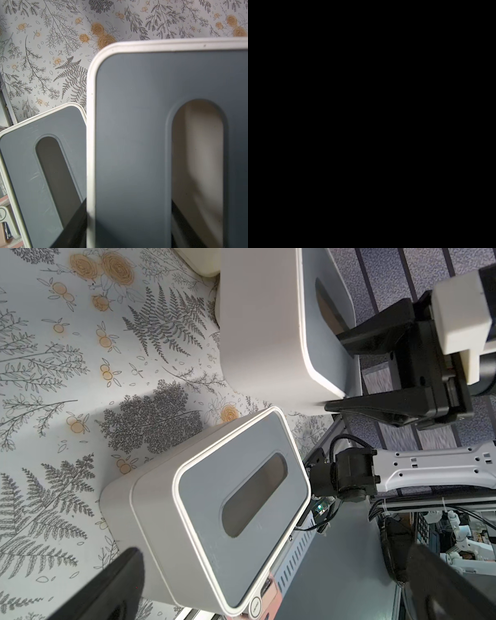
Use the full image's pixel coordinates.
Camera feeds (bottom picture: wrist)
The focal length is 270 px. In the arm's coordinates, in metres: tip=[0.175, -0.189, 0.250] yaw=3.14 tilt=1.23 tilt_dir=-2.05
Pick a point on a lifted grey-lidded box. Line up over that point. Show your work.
Lifted grey-lidded box: pixel (260, 306)
Spot straight below the gripper: (45, 566)
Error right in the image ≈ 0.006 m
Error up in the image ≈ 0.131 m
Image right, in the arm's axes = (cos(yaw), sin(yaw)) = (cos(3.14), sin(3.14)) = (-1.000, 0.002)
Image up, in the arm's axes = (-sin(yaw), cos(yaw)) = (-0.002, -1.000)
Move = error right · image right + error up · image up = 0.006 · (-1.000, 0.002) + 0.131 · (-0.002, -1.000) = (-0.006, -0.131) m
Goal = tip + move = (0.175, -0.189) + (-0.006, -0.131) = (0.169, -0.320) m
Distance to move = √((-0.006)² + (-0.131)²) = 0.131 m
Lined up before moving (within 0.02 m)? 0.131 ≥ 0.02, so no
